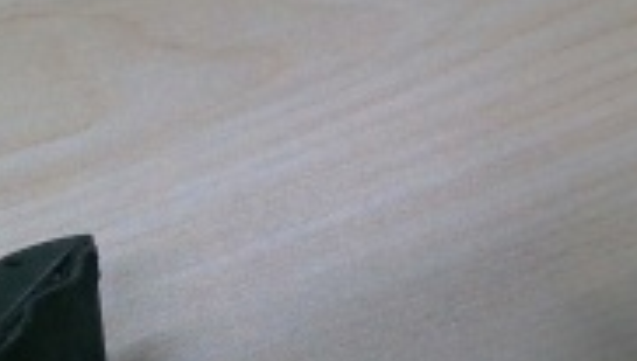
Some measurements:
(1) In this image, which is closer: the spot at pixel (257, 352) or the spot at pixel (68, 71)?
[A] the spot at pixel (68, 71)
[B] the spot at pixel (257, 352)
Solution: [B] the spot at pixel (257, 352)
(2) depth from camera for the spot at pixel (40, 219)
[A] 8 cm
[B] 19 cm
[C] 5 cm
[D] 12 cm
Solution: [D] 12 cm
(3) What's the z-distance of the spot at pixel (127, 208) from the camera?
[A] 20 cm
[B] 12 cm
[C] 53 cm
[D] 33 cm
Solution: [B] 12 cm
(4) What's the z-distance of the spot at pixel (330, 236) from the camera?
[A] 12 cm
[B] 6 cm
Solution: [A] 12 cm
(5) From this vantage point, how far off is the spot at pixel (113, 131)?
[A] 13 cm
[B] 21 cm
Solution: [A] 13 cm
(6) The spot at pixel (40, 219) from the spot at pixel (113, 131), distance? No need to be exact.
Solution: 2 cm
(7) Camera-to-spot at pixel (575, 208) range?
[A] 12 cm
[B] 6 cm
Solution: [A] 12 cm
